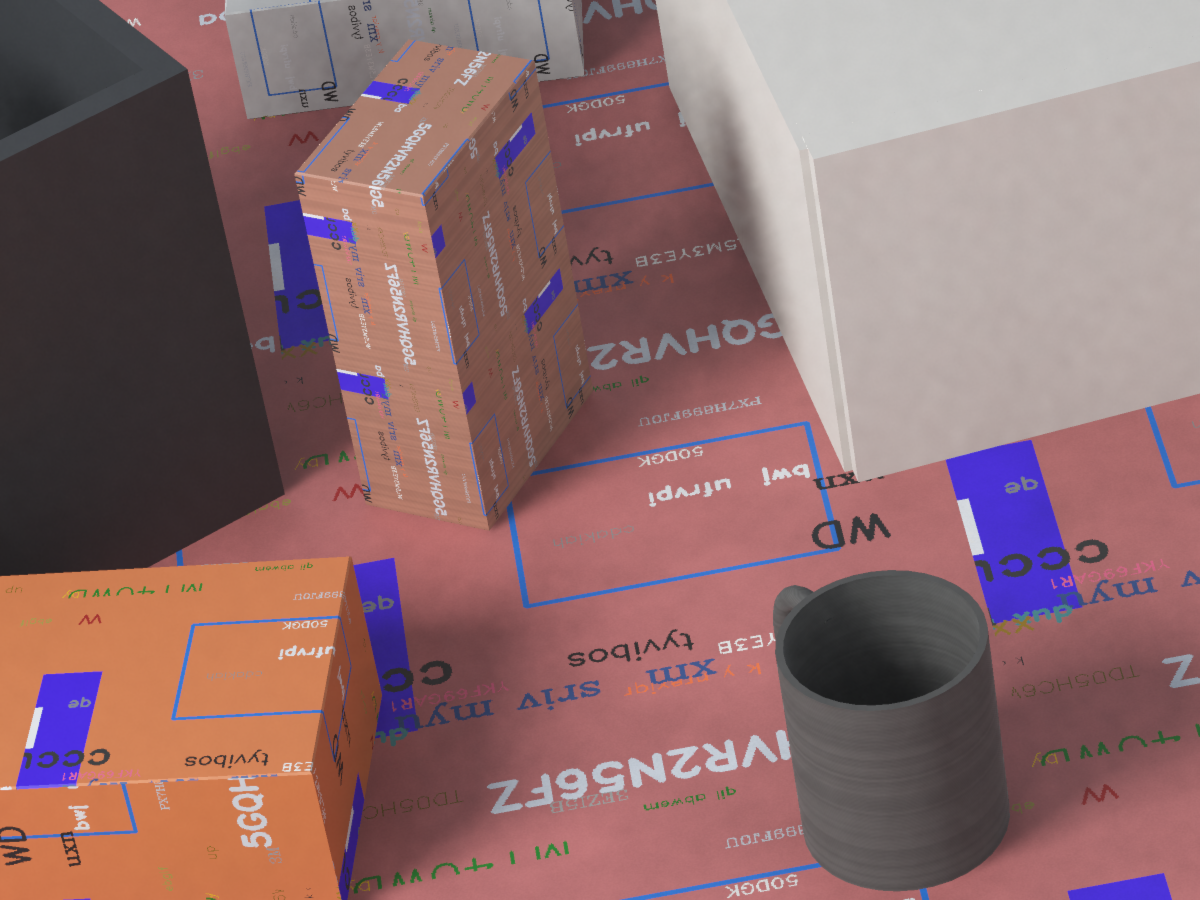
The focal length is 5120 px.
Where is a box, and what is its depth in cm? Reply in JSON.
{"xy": [446, 282], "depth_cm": 206.3}
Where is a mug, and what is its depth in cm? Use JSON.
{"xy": [900, 760], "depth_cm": 189.4}
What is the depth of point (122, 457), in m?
2.12
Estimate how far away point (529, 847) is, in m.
1.98
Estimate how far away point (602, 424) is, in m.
2.19
